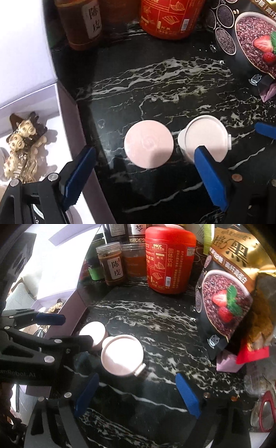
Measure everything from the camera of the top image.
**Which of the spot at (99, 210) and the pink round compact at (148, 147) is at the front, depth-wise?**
spot at (99, 210)

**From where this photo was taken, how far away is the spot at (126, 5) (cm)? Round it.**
19

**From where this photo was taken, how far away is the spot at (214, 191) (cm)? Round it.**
7

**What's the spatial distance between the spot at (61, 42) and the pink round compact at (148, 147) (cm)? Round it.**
23

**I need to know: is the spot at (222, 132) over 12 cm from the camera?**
Yep.

